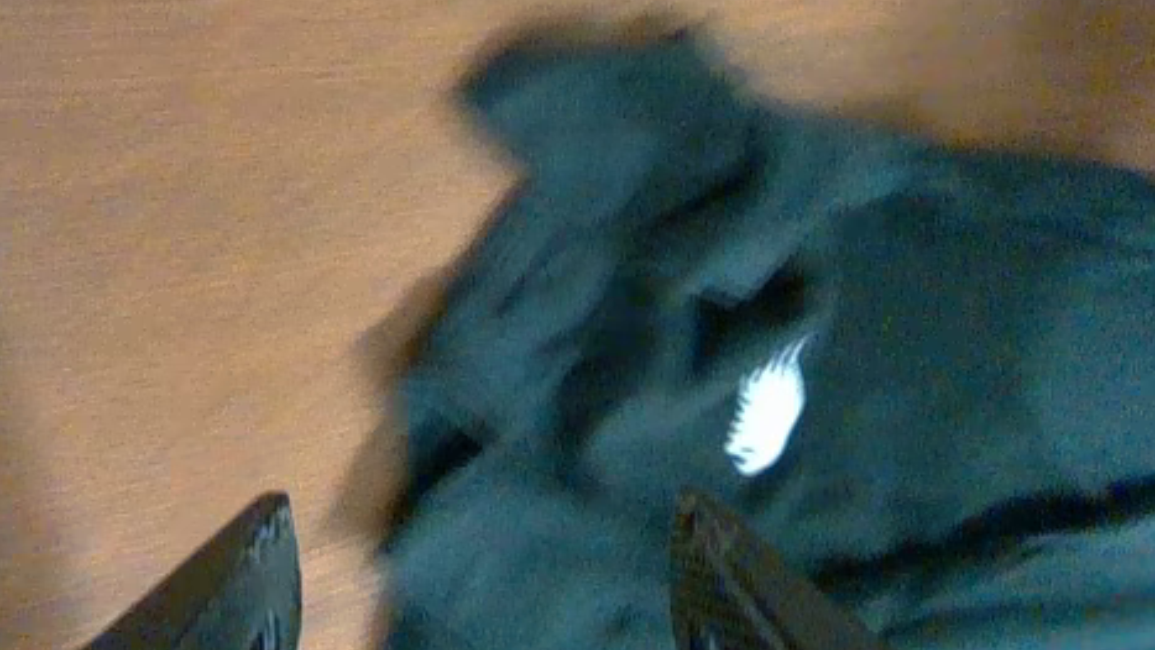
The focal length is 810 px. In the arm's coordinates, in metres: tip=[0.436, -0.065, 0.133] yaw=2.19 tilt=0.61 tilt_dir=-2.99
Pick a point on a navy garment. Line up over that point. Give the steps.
Navy garment: pixel (1017, 493)
Where the gripper would land: (335, 399)
Offset right in the image ≈ 0.262 m
Offset up in the image ≈ -0.043 m
Image right, in the arm's axes = (cos(yaw), sin(yaw)) = (cos(2.19), sin(2.19)) = (-0.580, 0.814)
Image up, in the arm's axes = (-sin(yaw), cos(yaw)) = (-0.814, -0.580)
Move = offset right * image right + offset up * image up = 0.262 * (-0.580, 0.814) + (-0.043) * (-0.814, -0.580) = (-0.117, 0.238) m
New position = tip + move = (0.436, -0.065) + (-0.117, 0.238) = (0.319, 0.173) m
Length of the move = sqrt((-0.117)^2 + 0.238^2) = 0.265 m
Lined up to begin with (within 0.02 m)? 0.265 >= 0.02, so no
